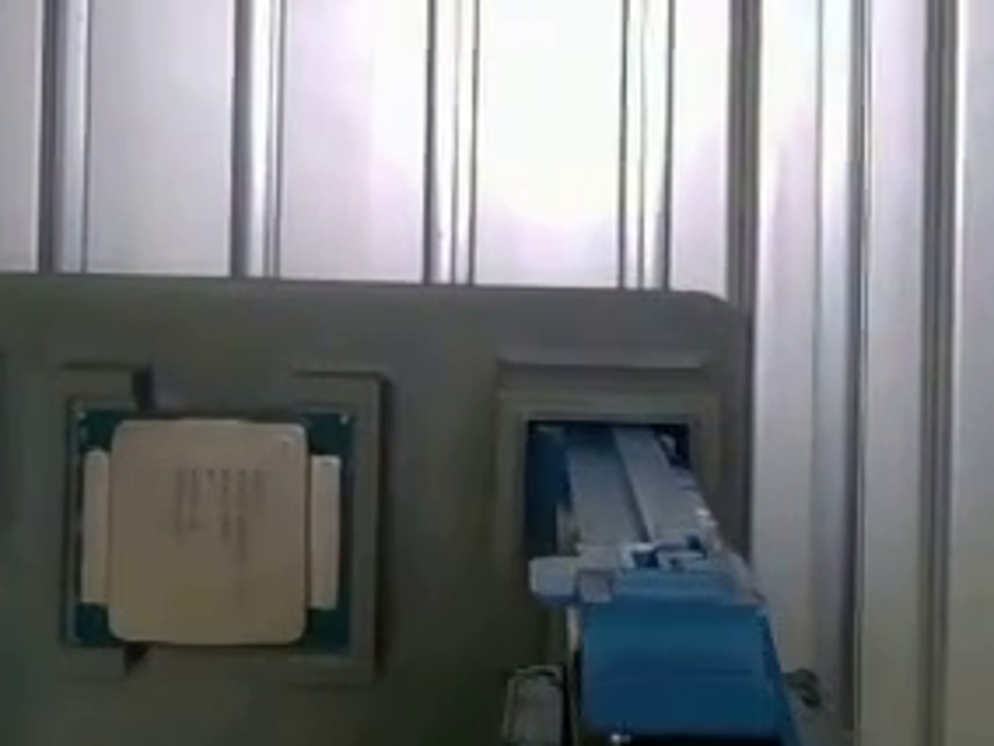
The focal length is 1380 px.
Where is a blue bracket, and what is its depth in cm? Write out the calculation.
Position in the image: (684, 730)
Edge pixels: (575, 725), (786, 695)
Size in the image = sqrt((786 - 575)^2 + (725 - 695)^2) = 213 px
Physical size: about 1.7 cm
Depth = focal length * physical size / size in the image = 1380 * 1.7 / 213 = 11.0 cm
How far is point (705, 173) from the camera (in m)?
0.280
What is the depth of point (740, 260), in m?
0.279
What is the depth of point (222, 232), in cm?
27.9
